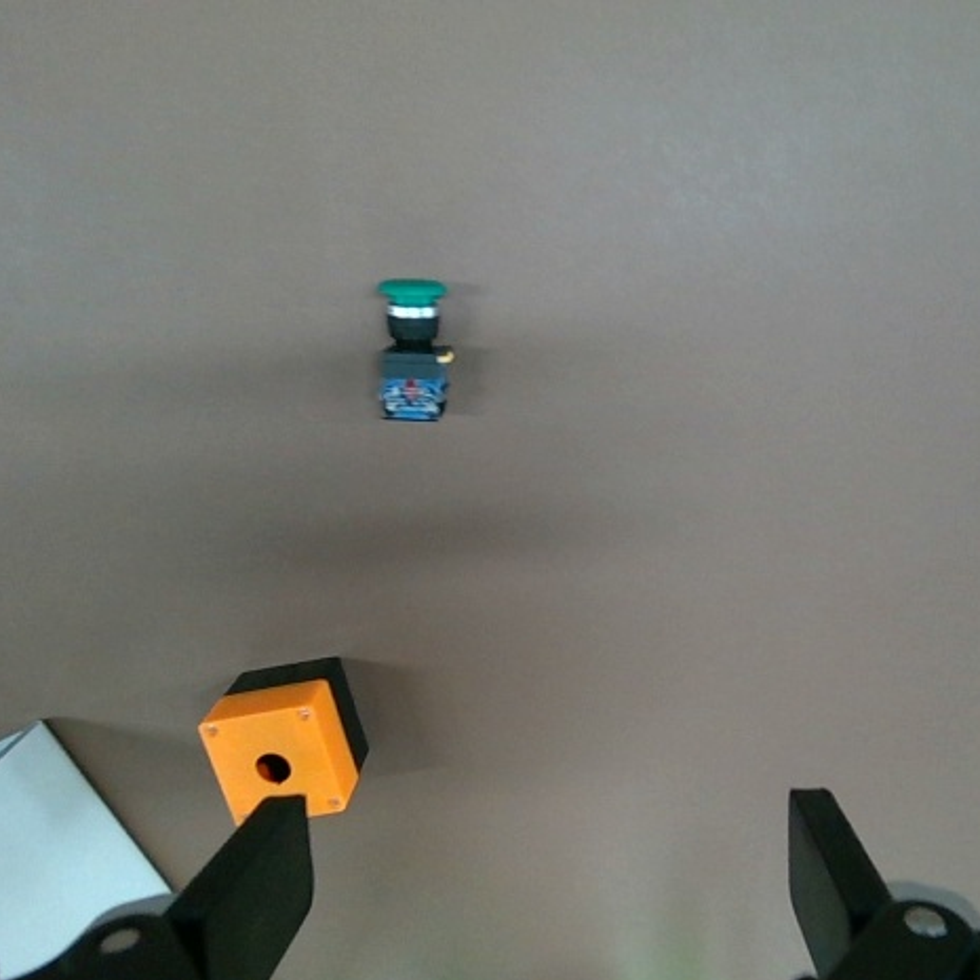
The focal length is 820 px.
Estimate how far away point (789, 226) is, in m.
0.468
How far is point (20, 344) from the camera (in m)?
0.477
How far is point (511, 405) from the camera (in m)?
0.496
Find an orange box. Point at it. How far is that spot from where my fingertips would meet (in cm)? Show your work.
Where the fingertips would meet: pixel (549, 806), depth ≈ 16.4 cm
Orange box: pixel (277, 742), depth ≈ 49.5 cm
Ahead = object depth - fingertip depth = 49.5 - 16.4 = 33.1 cm
Right of the fingertips ≈ -18.8 cm
Down from the fingertips ≈ 8.3 cm
Total distance = √(ahead² + right² + down²) = √(33.1² + (-18.8)² + 8.3²) = 39.0 cm
